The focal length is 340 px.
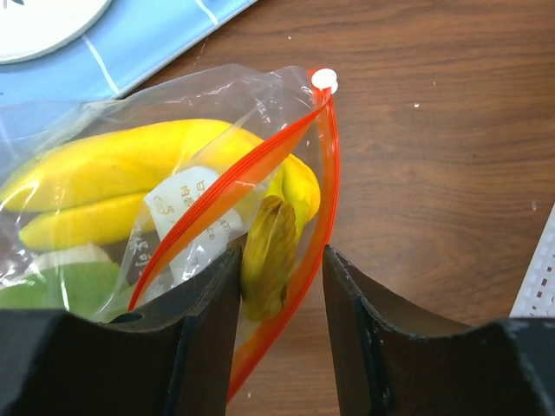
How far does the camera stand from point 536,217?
258mm

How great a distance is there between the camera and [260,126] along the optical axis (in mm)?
224

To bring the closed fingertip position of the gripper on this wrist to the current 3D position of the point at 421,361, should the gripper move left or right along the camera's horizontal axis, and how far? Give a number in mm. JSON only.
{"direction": "right", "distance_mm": 21}

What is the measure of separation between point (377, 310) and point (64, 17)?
278mm

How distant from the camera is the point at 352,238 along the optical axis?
0.254 m

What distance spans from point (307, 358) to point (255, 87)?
0.663ft

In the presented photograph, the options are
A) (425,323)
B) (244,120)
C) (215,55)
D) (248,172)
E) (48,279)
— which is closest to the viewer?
(425,323)

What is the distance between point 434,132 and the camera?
25.3 cm

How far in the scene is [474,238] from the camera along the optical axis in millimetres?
257

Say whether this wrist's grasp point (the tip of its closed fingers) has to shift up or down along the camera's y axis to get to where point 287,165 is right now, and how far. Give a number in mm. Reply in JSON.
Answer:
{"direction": "up", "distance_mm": 46}

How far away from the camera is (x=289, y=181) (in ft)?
0.632

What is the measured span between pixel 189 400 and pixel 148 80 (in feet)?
0.762

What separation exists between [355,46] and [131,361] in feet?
0.843

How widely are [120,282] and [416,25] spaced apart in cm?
26.4

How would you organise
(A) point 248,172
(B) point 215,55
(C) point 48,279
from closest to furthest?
(A) point 248,172 → (C) point 48,279 → (B) point 215,55

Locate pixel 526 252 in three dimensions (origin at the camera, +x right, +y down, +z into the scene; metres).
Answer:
(0.186, 0.030, 0.259)

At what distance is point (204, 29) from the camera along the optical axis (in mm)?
231

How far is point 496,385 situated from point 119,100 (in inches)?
10.21

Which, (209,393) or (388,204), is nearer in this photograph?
(209,393)

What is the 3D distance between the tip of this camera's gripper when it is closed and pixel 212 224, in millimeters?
35

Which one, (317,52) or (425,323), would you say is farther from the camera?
(317,52)

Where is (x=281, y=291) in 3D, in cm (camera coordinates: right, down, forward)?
(-0.1, 3.3, 14.4)

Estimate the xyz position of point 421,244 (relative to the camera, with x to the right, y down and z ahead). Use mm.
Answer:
(103, 24, 256)

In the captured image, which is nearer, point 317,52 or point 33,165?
point 33,165

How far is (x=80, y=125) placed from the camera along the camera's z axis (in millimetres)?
233

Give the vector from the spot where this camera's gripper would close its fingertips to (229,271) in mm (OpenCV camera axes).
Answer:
(-17, 2, -35)

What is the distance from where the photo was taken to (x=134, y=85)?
234mm
